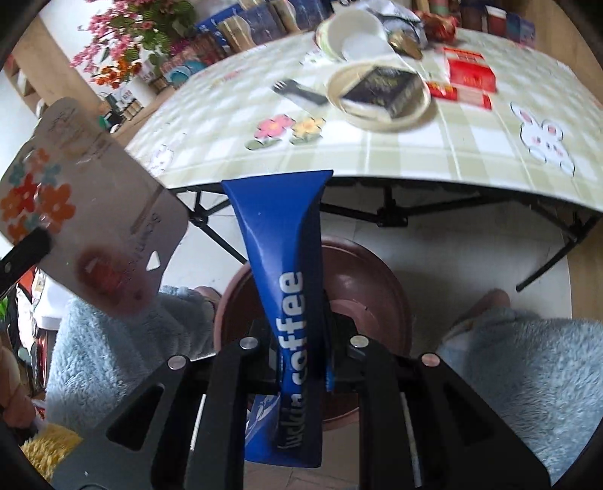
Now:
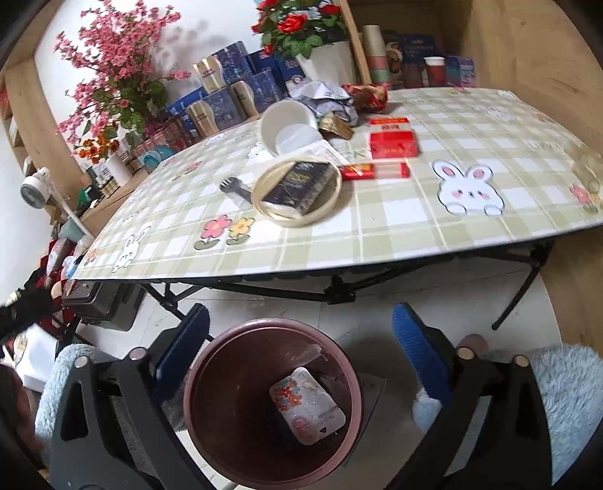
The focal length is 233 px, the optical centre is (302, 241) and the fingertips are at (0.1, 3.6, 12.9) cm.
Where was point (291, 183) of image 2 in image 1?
[375, 85]
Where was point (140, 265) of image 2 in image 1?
[174, 173]
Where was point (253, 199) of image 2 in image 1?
[329, 95]
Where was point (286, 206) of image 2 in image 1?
[375, 106]
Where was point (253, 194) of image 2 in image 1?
[329, 91]
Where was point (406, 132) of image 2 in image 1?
[483, 66]
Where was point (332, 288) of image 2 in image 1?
[385, 210]
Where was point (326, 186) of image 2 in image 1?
[414, 95]
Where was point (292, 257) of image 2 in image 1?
[380, 162]
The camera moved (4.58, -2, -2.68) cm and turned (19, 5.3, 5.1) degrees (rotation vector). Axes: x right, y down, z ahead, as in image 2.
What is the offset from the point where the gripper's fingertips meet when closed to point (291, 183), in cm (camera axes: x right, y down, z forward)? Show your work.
In image 1: (375, 85)
Lens distortion: too large to triangulate
Depth ≈ 22.1 cm
Right of the camera = (x − centre x) × depth ÷ focal length = (291 − 302) × 22.1 ÷ 233 = -1.0 cm
Down from the camera = (y − centre y) × depth ÷ focal length = (183 − 241) × 22.1 ÷ 233 = -5.5 cm
From the fingertips = (right, down, depth) − fingertips = (-1.0, -5.5, 22.1) − (0.1, 3.6, 12.9) = (-1.1, -9.1, 9.2) cm
Is that point where the fingertips would close? no
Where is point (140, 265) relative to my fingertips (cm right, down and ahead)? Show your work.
In image 1: (174, 173)
Lens distortion: too large to triangulate
Depth ≈ 26.8 cm
Right of the camera ≈ -22.8 cm
Down from the camera ≈ 3.4 cm
From the fingertips = (right, down, depth) − fingertips = (-22.8, 3.4, 26.8) − (0.1, 3.6, 12.9) = (-22.9, -0.2, 13.9) cm
Is that point where the fingertips would close? no
